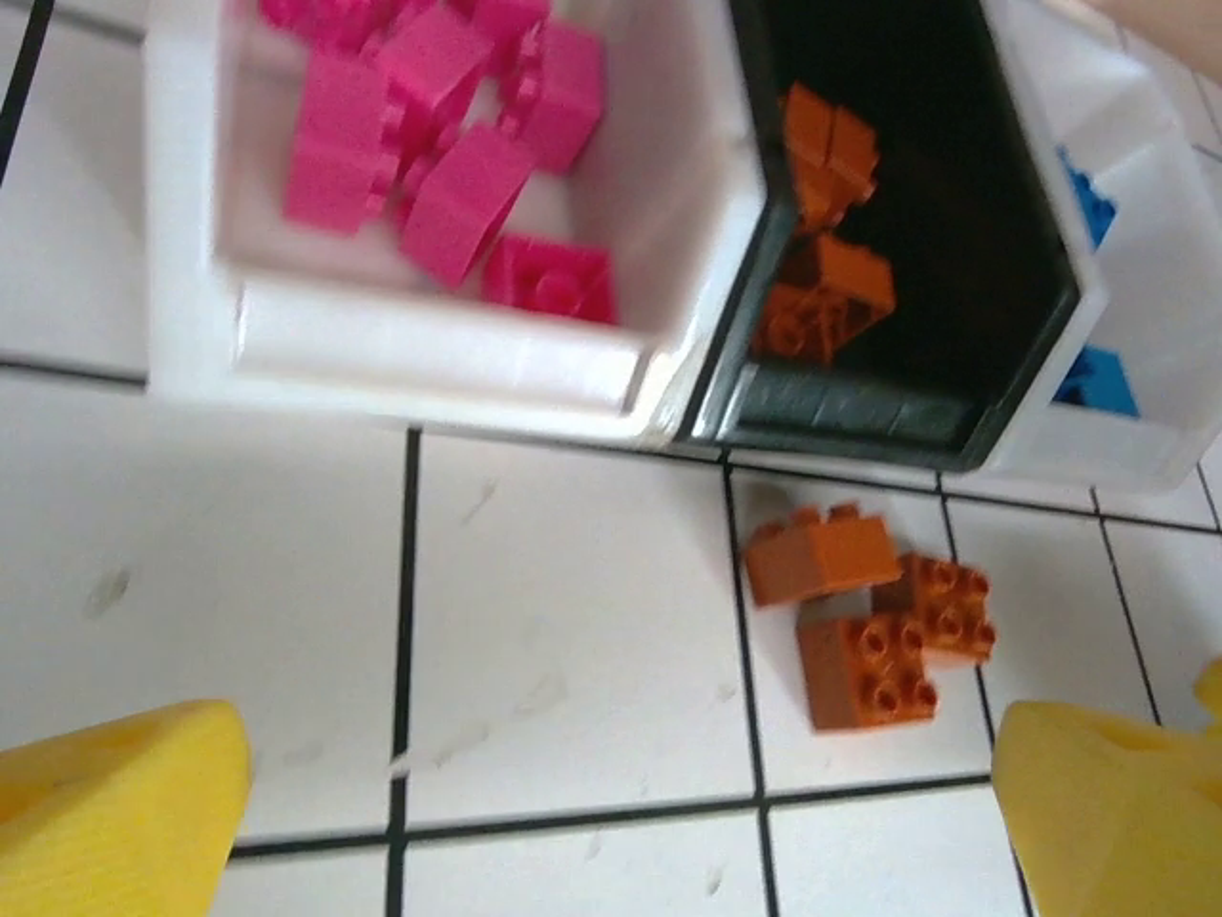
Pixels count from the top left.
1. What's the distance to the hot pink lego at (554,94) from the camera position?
Somewhere near 22.4 centimetres.
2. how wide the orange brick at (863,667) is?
Roughly 3.6 centimetres.
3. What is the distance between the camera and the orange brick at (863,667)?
About 21.7 centimetres.
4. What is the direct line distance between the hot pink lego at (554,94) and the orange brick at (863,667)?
Somewhere around 19.1 centimetres.
